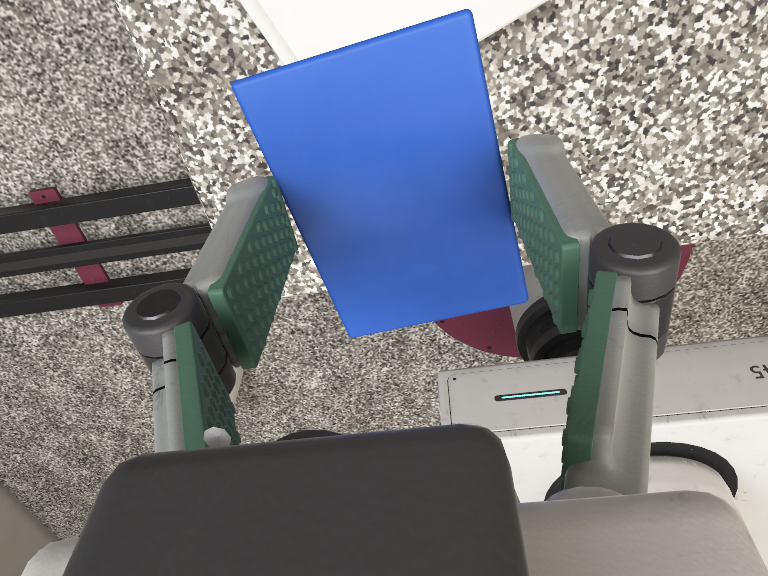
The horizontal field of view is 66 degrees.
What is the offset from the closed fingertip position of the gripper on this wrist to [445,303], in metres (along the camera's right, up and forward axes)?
(0.016, -0.025, 0.029)

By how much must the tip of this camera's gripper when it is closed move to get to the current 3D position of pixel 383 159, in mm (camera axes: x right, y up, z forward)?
(-3, 14, -2)

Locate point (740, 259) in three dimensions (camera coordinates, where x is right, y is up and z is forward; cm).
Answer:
(78.8, 6.3, 130.5)

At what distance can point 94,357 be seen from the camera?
5.034 feet

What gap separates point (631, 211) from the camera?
545mm

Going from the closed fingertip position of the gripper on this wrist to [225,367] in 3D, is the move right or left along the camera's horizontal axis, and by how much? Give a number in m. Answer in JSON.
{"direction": "left", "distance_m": 0.038}

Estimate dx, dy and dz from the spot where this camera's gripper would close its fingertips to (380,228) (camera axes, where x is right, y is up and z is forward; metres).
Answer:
(-0.004, -0.003, 0.012)

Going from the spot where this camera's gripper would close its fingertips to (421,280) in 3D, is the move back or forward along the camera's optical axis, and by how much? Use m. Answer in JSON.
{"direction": "forward", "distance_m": 0.023}

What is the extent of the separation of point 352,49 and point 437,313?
8.5 centimetres

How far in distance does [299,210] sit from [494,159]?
5.5cm

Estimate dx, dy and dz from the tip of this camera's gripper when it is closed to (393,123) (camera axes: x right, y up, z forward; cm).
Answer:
(-0.1, 2.2, -0.9)

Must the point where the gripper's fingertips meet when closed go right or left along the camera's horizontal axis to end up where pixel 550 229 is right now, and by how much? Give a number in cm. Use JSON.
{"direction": "right", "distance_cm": 3.1}

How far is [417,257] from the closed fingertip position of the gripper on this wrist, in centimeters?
2.2

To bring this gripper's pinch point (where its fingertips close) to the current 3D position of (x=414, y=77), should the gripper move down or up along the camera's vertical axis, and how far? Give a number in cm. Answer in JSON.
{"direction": "up", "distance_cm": 3.1}

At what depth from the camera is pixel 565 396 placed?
0.58m

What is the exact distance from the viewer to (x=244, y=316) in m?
0.13

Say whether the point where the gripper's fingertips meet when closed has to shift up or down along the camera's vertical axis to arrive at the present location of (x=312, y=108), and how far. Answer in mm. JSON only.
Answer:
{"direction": "up", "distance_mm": 25}

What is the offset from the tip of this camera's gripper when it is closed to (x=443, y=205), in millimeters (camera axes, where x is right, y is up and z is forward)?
(13, 3, 6)

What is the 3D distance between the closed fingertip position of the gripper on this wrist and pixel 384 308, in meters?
0.04

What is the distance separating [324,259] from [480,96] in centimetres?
6.5
